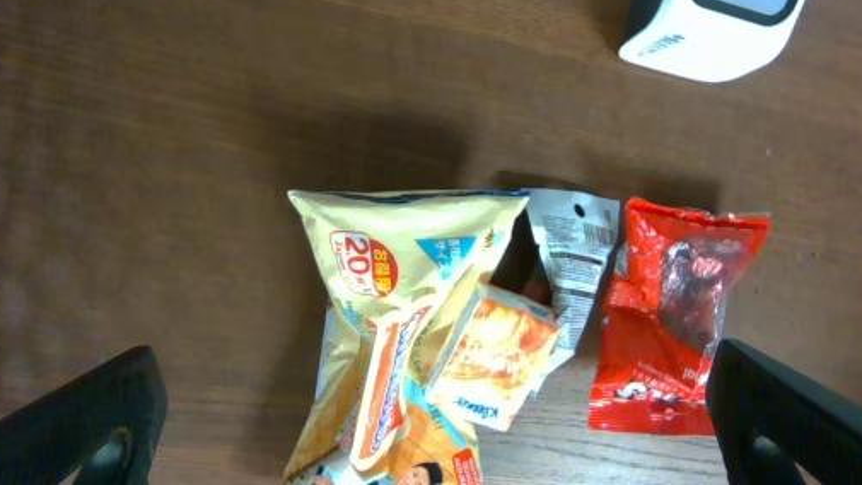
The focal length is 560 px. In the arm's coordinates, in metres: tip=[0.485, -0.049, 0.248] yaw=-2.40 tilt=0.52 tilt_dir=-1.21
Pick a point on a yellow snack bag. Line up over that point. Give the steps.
Yellow snack bag: pixel (407, 246)
Spot straight below the gripper: (359, 255)
Gap right in the picture ≈ 0.025 m
Gap up in the picture ≈ 0.003 m
Picture right, in the arm's axes = (cos(yaw), sin(yaw)) = (cos(-2.40), sin(-2.40)) = (-0.737, -0.675)
Picture up, in the arm's axes = (-sin(yaw), cos(yaw)) = (0.675, -0.737)
Move = gap right × picture right + gap up × picture up = 0.025 × (-0.737, -0.675) + 0.003 × (0.675, -0.737) = (-0.016, -0.019) m
Goal = tip + move = (0.485, -0.049) + (-0.016, -0.019) = (0.469, -0.068) m
Distance to move = √((-0.016)² + (-0.019)²) = 0.025 m
Already lined up (within 0.02 m)? 0.025 ≥ 0.02, so no
